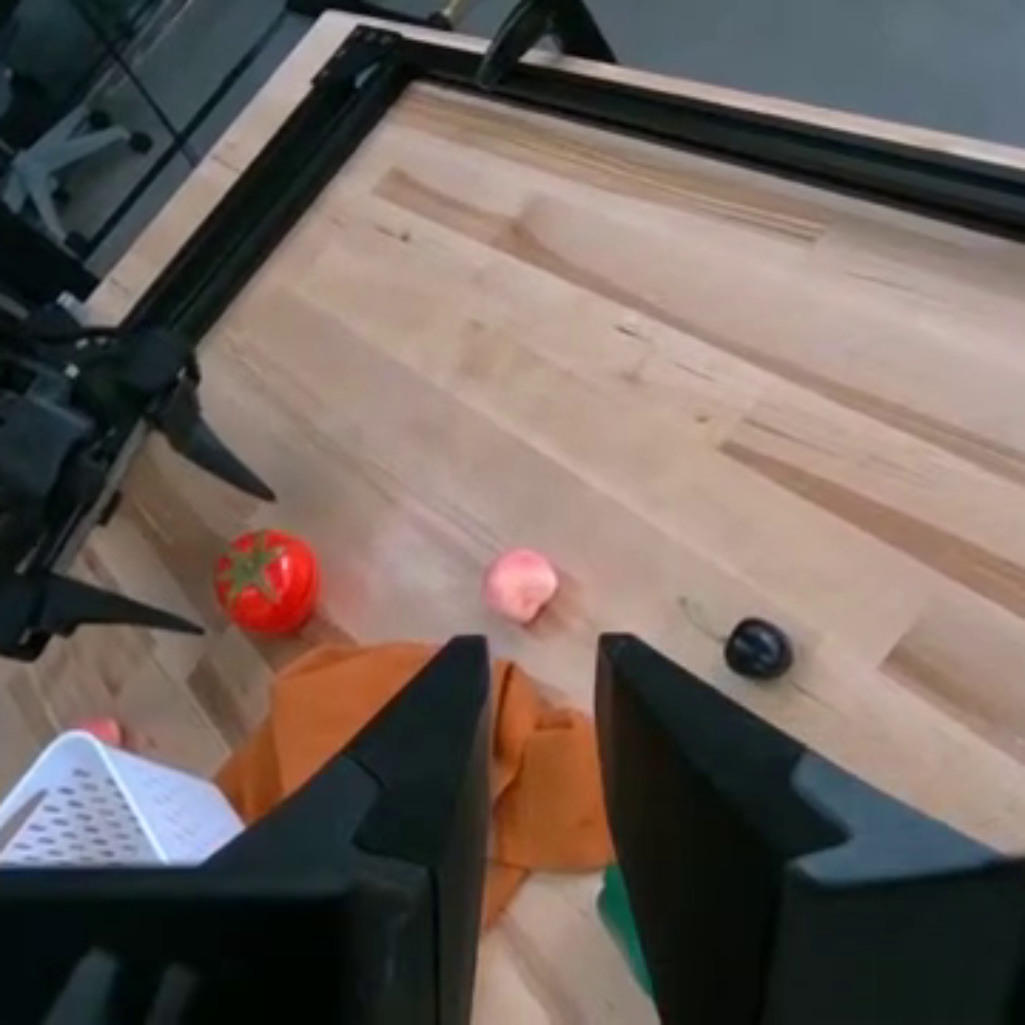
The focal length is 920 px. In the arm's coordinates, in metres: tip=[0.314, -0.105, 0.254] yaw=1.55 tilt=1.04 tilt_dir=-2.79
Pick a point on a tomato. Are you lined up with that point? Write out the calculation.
Tomato: pixel (266, 573)
Spot straight below the gripper: (923, 945)
Offset right in the picture ≈ -0.261 m
Offset up in the picture ≈ 0.185 m
Picture right, in the arm's axes = (cos(yaw), sin(yaw)) = (cos(1.55), sin(1.55)) = (0.021, 1.000)
Picture up, in the arm's axes = (-sin(yaw), cos(yaw)) = (-1.000, 0.021)
Move = offset right × picture right + offset up × picture up = -0.261 × (0.021, 1.000) + 0.185 × (-1.000, 0.021) = (-0.190, -0.257) m
New position = tip + move = (0.314, -0.105) + (-0.190, -0.257) = (0.124, -0.362) m
Distance to move = √((-0.190)² + (-0.257)²) = 0.320 m
Lined up (within 0.02 m)? 0.320 ≥ 0.02, so no
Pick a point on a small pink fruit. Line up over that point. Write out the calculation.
Small pink fruit: pixel (519, 579)
Spot straight below the gripper: (923, 945)
Offset right in the picture ≈ -0.128 m
Offset up in the picture ≈ 0.157 m
Picture right, in the arm's axes = (cos(yaw), sin(yaw)) = (cos(1.55), sin(1.55)) = (0.021, 1.000)
Picture up, in the arm's axes = (-sin(yaw), cos(yaw)) = (-1.000, 0.021)
Move = offset right × picture right + offset up × picture up = -0.128 × (0.021, 1.000) + 0.157 × (-1.000, 0.021) = (-0.160, -0.125) m
New position = tip + move = (0.314, -0.105) + (-0.160, -0.125) = (0.154, -0.230) m
Distance to move = √((-0.160)² + (-0.125)²) = 0.203 m
Lined up already (within 0.02 m)? 0.203 ≥ 0.02, so no
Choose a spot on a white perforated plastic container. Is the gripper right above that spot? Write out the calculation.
White perforated plastic container: pixel (64, 810)
Spot straight below the gripper: (923, 945)
Offset right in the picture ≈ -0.342 m
Offset up in the picture ≈ 0.069 m
Picture right, in the arm's axes = (cos(yaw), sin(yaw)) = (cos(1.55), sin(1.55)) = (0.021, 1.000)
Picture up, in the arm's axes = (-sin(yaw), cos(yaw)) = (-1.000, 0.021)
Move = offset right × picture right + offset up × picture up = -0.342 × (0.021, 1.000) + 0.069 × (-1.000, 0.021) = (-0.076, -0.341) m
New position = tip + move = (0.314, -0.105) + (-0.076, -0.341) = (0.238, -0.446) m
Distance to move = √((-0.076)² + (-0.341)²) = 0.349 m
Lined up (within 0.02 m)? 0.349 ≥ 0.02, so no
